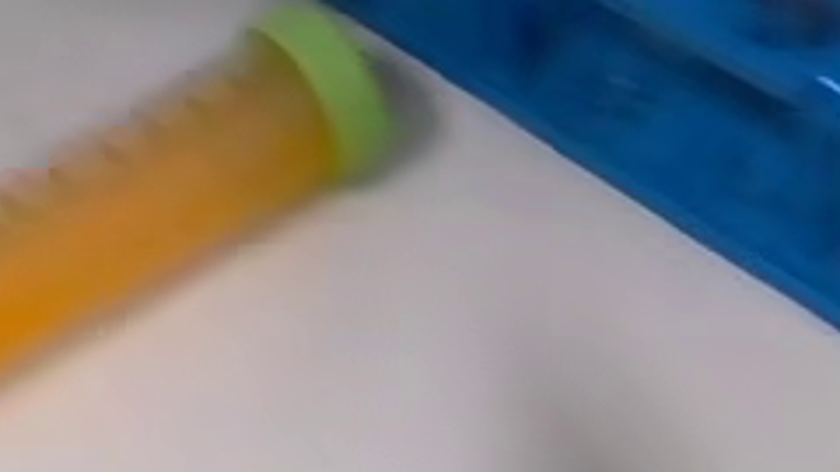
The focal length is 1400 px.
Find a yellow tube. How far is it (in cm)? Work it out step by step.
Location: (285, 117)
Opposite edges: (105, 130), (184, 266)
Span in the image = sqrt((184 - 105)^2 + (266 - 130)^2) = 157 px
Actual span ≈ 2.9 cm
Depth = focal length * actual span / span in the image = 1400 * 2.9 / 157 = 25.9 cm
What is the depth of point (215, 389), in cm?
23.4
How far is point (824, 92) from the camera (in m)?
0.219
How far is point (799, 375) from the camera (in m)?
0.229
